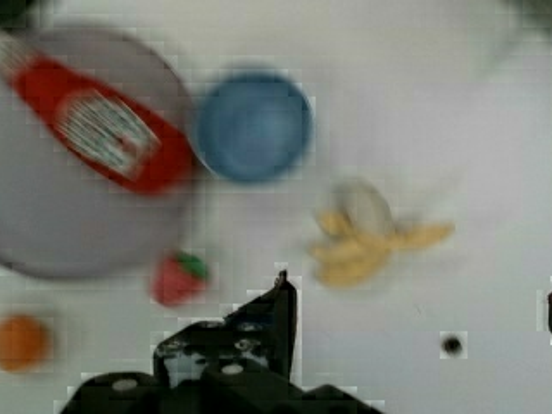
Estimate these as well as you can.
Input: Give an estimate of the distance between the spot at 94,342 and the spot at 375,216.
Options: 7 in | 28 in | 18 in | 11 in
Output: 11 in
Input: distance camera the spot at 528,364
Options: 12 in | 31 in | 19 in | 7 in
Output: 19 in
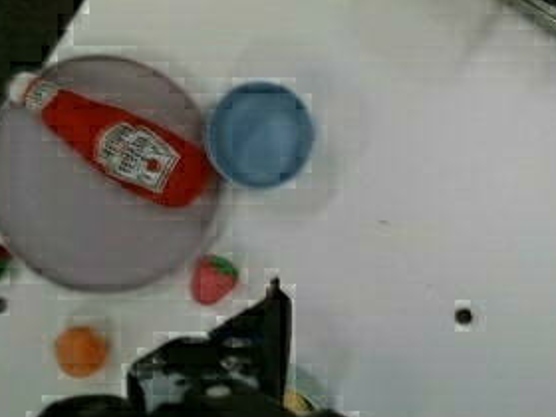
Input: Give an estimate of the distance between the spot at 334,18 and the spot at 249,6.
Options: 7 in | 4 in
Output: 4 in
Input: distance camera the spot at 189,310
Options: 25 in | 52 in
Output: 25 in
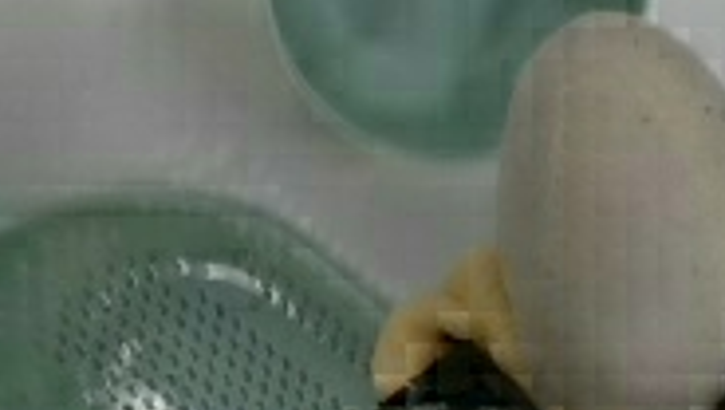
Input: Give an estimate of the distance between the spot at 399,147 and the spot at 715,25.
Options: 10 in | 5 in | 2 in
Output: 5 in
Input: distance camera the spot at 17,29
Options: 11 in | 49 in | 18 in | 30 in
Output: 18 in
